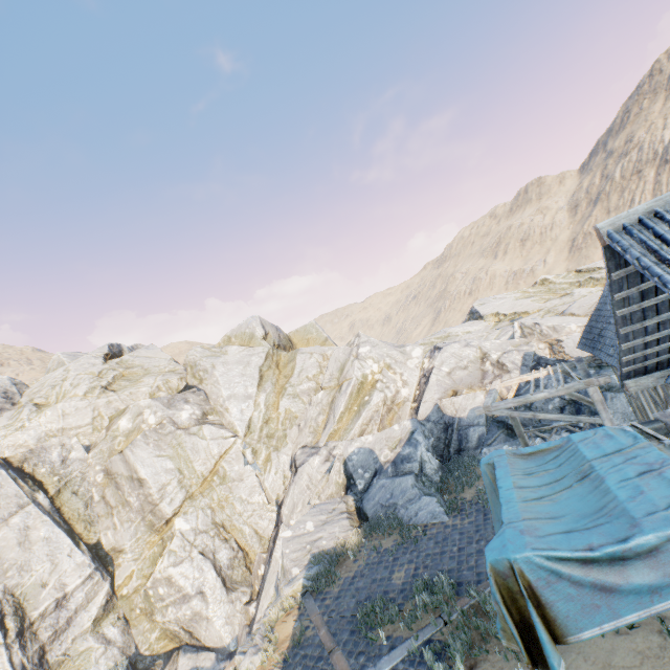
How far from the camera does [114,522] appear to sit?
1972 centimetres

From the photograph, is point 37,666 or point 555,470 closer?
point 555,470

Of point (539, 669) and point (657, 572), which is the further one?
point (539, 669)

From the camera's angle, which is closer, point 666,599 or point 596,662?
point 666,599

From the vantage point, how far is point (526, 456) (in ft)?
21.3

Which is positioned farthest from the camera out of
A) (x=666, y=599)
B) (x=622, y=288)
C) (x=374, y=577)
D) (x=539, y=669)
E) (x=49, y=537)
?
(x=49, y=537)

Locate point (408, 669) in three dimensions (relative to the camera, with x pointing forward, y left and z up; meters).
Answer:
(6.62, -1.46, -6.61)

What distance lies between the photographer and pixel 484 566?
331 inches

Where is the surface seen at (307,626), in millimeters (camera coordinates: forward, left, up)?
(8891, 736, -7738)

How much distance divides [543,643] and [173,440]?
21.8m

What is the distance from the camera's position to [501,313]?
2675cm

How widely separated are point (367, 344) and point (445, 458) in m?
8.40

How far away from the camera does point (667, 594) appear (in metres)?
3.51

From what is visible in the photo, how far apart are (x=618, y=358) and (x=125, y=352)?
3780 cm

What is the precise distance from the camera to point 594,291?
22547 millimetres

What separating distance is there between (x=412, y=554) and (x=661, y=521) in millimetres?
7903

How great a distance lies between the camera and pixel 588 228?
64.2m

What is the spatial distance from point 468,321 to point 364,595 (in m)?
25.0

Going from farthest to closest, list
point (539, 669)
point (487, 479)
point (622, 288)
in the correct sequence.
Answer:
point (487, 479), point (622, 288), point (539, 669)

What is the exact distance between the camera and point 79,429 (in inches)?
885

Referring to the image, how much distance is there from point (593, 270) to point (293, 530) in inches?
1056

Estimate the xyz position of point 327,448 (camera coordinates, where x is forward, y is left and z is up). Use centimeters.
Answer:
(1791, 42, -607)

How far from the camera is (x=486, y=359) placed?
1856 cm
